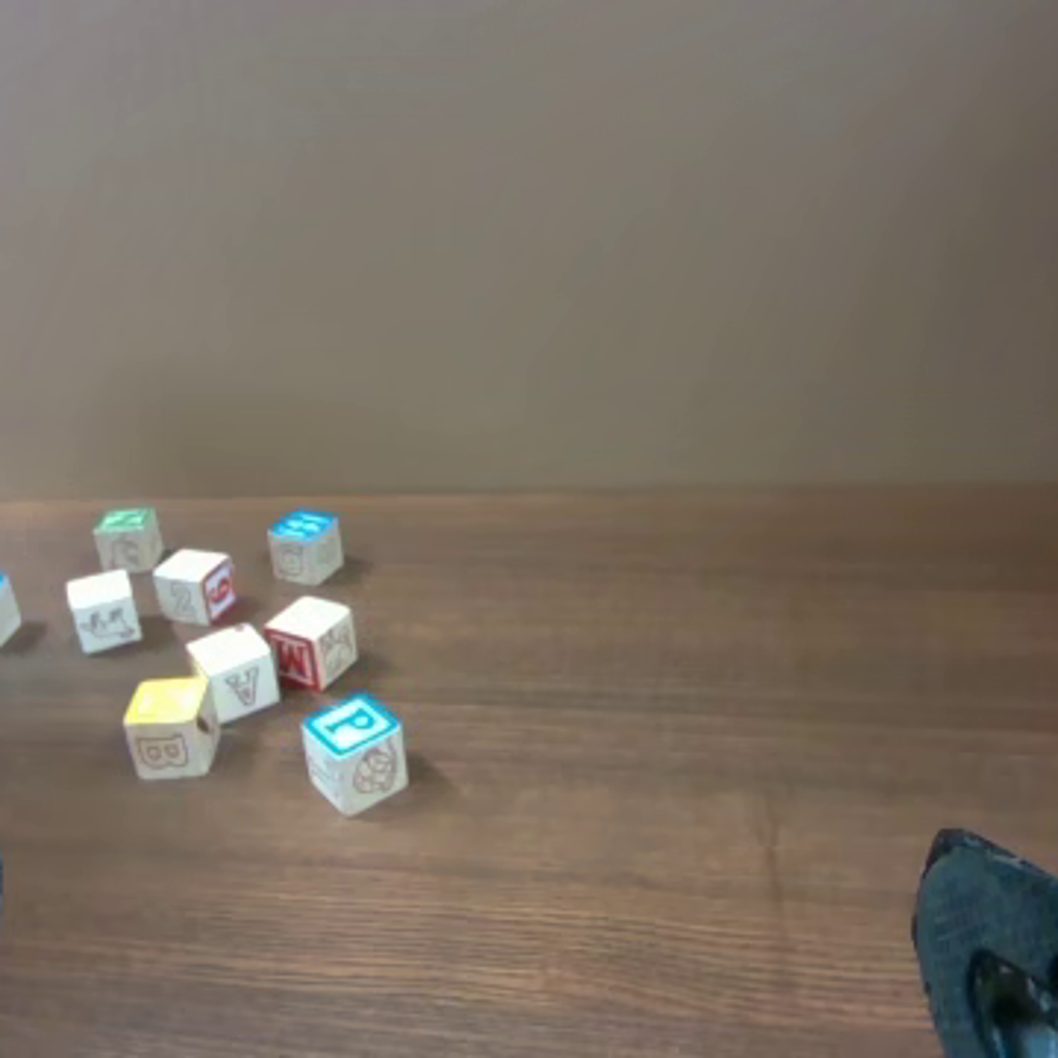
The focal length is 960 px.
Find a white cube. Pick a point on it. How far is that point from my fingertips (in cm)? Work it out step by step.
Where the fingertips would meet: pixel (456, 876), depth ≈ 9.5 cm
White cube: pixel (236, 665), depth ≈ 42.2 cm
Forward = object depth − fingertip depth = 42.2 − 9.5 = 32.7 cm
Right of the fingertips ≈ -9.8 cm
Down from the fingertips ≈ 2.7 cm
Distance = √(forward² + right² + down²) = √(32.7² + (-9.8)² + 2.7²) = 34.2 cm
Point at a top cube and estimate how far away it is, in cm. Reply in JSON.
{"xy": [307, 539], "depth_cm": 52.9}
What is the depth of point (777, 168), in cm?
53.2
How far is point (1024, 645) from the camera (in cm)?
44.2
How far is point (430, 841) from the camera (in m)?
0.355
